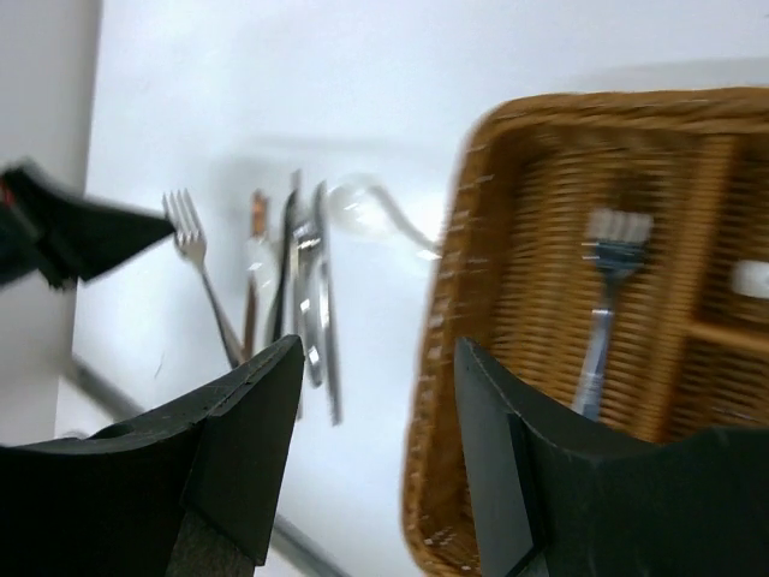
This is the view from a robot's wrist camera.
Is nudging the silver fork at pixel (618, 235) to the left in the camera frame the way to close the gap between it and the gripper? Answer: yes
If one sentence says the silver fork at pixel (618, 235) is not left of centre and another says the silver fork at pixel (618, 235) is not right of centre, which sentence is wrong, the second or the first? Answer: the second
